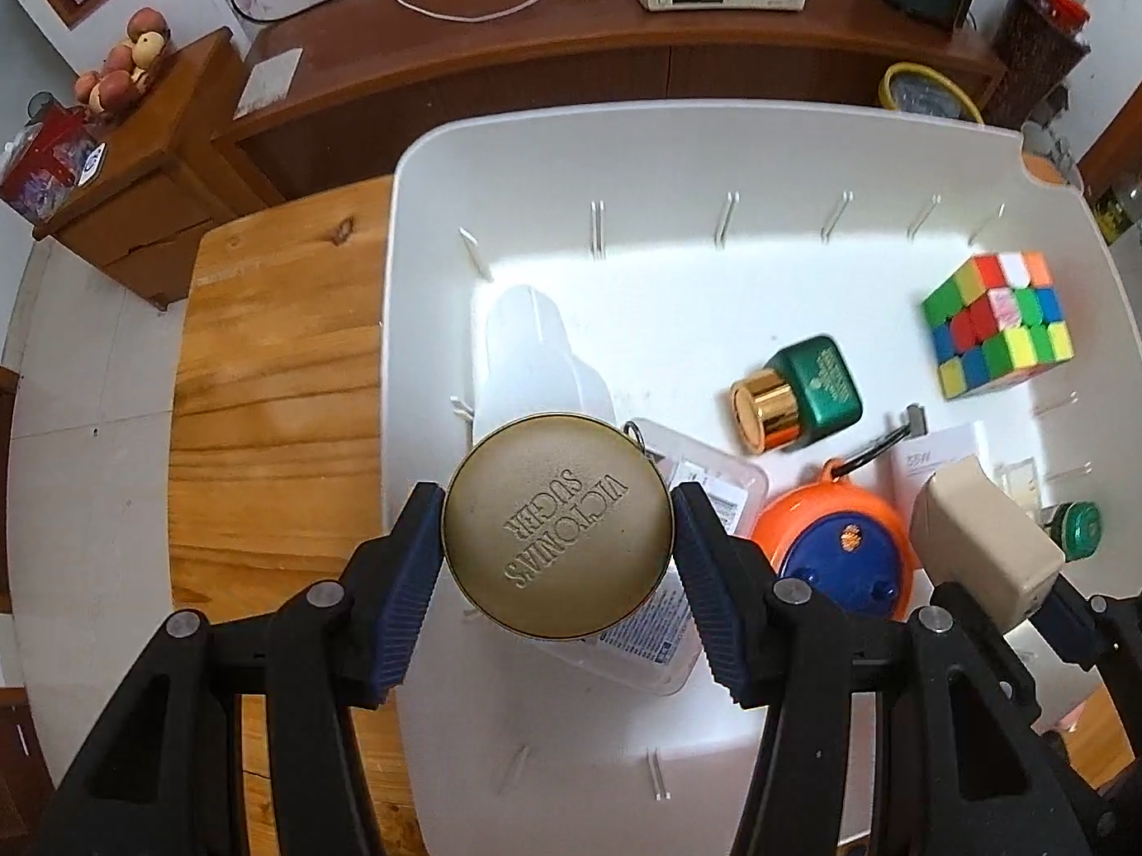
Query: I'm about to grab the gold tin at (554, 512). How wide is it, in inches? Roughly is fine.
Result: 2 inches
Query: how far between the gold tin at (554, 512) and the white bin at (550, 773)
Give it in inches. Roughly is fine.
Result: 5 inches
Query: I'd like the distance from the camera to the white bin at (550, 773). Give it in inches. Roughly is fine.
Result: 6 inches
